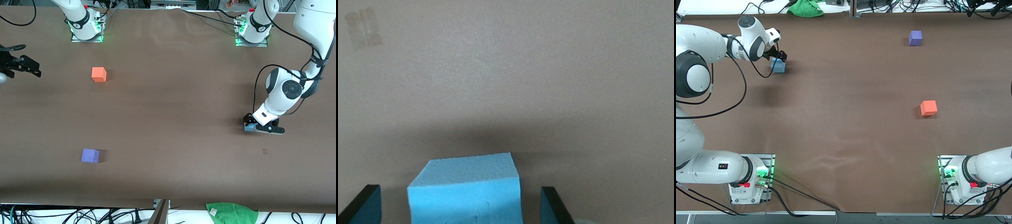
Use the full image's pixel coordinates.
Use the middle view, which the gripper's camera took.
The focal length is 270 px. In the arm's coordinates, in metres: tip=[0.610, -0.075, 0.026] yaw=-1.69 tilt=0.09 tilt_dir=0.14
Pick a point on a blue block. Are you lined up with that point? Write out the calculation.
Blue block: pixel (466, 209)
Where the gripper would land: (461, 191)
Gap right in the image ~ 0.005 m
Gap up in the image ~ 0.005 m (measured parallel to the ground, though from here the point appears below the landing spot)
Image right, in the arm's axes = (cos(yaw), sin(yaw)) = (cos(-1.69), sin(-1.69)) = (-0.119, -0.993)
Image up, in the arm's axes = (-sin(yaw), cos(yaw)) = (0.993, -0.119)
Move = gap right * image right + gap up * image up = 0.005 * (-0.119, -0.993) + 0.005 * (0.993, -0.119) = (0.004, -0.006) m
Goal = tip + move = (0.610, -0.075) + (0.004, -0.006) = (0.614, -0.081) m
Distance to move = sqrt(0.004**2 + (-0.006)**2) = 0.007 m
Lined up (within 0.02 m)? 0.007 < 0.02, so yes
